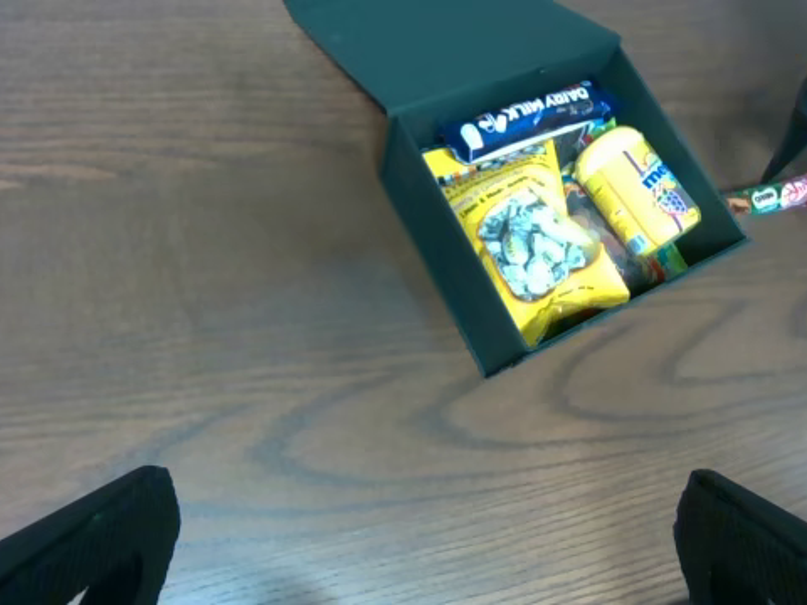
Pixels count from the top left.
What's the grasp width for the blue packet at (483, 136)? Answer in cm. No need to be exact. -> 3 centimetres
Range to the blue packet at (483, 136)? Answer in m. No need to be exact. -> 0.40 metres
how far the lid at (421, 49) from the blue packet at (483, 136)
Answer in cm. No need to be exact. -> 12 centimetres
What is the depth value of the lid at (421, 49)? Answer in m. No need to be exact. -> 0.46 metres
